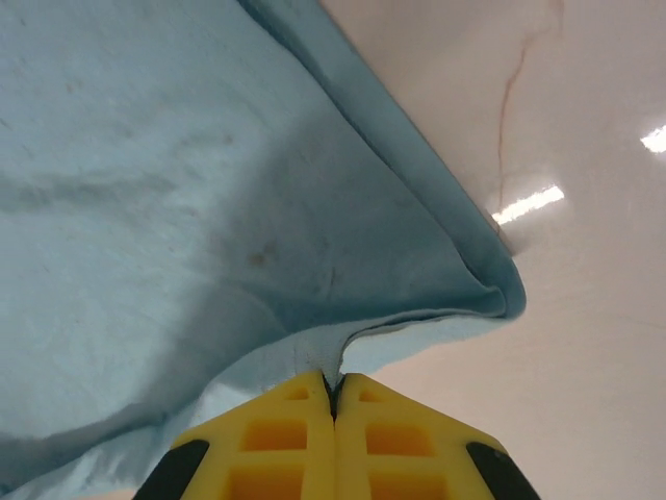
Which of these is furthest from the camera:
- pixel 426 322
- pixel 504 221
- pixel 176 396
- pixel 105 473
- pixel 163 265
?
pixel 105 473

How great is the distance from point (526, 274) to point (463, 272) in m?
0.022

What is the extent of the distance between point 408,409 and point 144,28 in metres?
0.129

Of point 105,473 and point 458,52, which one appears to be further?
point 105,473

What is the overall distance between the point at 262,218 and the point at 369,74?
6.6cm

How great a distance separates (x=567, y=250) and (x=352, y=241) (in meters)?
0.074

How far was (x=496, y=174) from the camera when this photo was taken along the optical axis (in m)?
0.127

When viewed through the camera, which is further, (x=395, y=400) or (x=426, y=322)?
(x=426, y=322)

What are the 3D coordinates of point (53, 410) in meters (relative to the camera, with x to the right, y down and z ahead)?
(-0.195, 0.113, 0.285)

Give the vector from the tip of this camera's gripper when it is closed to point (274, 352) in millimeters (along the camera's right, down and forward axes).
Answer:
(-27, 13, 92)

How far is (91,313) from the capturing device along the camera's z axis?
0.713 feet

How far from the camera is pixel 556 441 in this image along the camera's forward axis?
0.197 metres

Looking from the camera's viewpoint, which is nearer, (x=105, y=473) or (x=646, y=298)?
(x=646, y=298)

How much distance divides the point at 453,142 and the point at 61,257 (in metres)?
0.185

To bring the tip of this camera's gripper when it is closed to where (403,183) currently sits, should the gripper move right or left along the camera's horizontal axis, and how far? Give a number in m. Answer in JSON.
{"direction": "right", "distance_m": 0.023}

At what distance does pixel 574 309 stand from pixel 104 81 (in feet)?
0.606

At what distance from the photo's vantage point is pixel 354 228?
0.492 feet

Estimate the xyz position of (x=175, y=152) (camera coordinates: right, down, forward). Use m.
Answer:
(-0.056, -0.035, 0.146)

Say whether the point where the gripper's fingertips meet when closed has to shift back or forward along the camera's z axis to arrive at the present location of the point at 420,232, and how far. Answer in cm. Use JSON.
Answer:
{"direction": "forward", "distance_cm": 5.0}

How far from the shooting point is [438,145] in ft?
0.411

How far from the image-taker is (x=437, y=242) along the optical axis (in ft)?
0.472

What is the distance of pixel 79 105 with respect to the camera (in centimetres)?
14.3

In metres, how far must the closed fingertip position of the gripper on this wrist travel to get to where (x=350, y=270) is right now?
0.071

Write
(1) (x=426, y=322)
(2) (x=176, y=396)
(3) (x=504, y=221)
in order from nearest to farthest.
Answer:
(3) (x=504, y=221), (1) (x=426, y=322), (2) (x=176, y=396)

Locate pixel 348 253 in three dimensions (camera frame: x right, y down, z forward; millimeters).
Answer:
(6, 1, 156)

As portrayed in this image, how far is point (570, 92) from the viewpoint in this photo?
109 millimetres

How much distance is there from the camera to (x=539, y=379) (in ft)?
0.576
